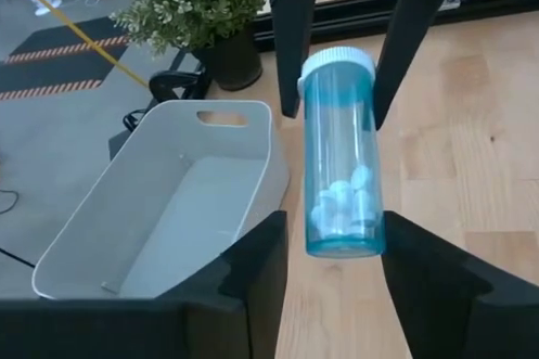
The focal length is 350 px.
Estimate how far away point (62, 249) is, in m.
0.268
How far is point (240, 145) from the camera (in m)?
0.359
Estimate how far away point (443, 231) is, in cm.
27.5
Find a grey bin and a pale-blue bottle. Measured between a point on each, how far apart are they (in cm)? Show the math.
Grey bin: pixel (190, 186), depth ≈ 37.2 cm
Pale-blue bottle: pixel (345, 227), depth ≈ 9.3 cm
Gap across the image ≈ 13.1 cm
Depth gap = 37.2 - 9.3 = 27.9 cm
Total distance = √(gap across the image² + depth gap²) = √(13.1² + 27.9²) = 30.8 cm
